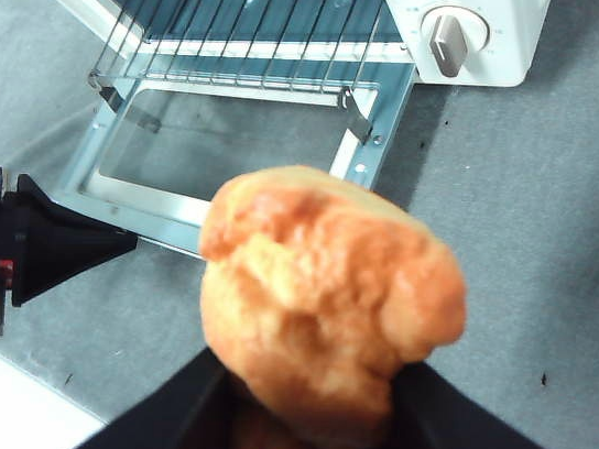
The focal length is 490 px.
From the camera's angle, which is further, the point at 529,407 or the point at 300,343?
the point at 529,407

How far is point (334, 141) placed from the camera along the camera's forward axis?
0.376 metres

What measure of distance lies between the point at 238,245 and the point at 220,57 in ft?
1.182

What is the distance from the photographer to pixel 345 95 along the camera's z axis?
0.291 meters

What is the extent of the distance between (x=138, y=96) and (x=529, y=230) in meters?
0.344

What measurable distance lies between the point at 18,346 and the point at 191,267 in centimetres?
18.7

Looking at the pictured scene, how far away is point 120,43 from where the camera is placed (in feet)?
1.497

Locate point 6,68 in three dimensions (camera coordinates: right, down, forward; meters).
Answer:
(-0.385, -0.205, 0.654)

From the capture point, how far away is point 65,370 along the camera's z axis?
40.9 centimetres

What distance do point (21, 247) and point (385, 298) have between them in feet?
0.971

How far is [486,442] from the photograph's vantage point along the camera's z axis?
7.1cm

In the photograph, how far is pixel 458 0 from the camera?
0.246 meters

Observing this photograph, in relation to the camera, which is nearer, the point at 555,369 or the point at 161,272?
the point at 555,369

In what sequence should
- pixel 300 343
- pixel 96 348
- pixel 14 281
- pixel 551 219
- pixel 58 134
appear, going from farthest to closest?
pixel 58 134 → pixel 96 348 → pixel 14 281 → pixel 551 219 → pixel 300 343

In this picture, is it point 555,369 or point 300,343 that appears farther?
point 555,369

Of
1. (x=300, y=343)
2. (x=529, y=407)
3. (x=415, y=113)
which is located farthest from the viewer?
(x=415, y=113)

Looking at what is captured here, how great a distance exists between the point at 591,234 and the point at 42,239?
334 millimetres

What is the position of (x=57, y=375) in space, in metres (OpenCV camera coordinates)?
(-0.197, 0.124, 0.411)

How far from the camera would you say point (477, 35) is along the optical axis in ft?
0.859

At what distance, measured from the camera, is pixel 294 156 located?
387 millimetres

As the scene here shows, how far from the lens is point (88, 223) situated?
36.4 centimetres

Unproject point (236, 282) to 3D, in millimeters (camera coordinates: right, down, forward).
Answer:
(-11, 10, 86)

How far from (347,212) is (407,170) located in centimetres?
26.3
